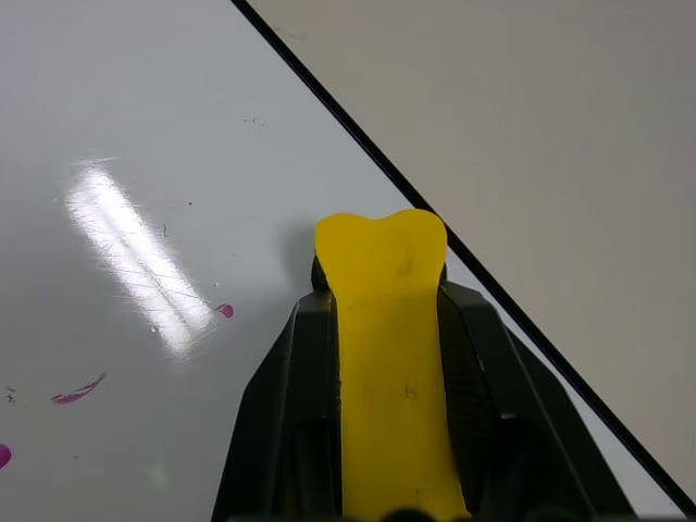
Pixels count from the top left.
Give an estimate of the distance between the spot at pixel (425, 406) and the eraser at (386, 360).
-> 1.1cm.
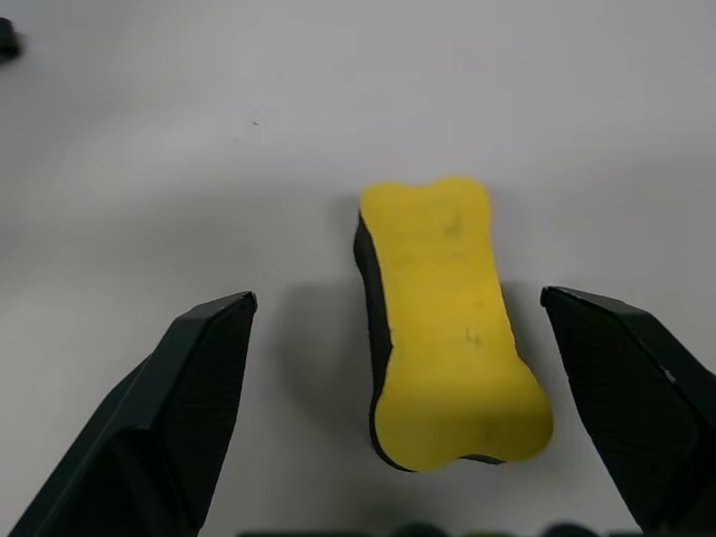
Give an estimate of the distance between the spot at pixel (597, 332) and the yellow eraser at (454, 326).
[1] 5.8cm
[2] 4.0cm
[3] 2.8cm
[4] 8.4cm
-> 3
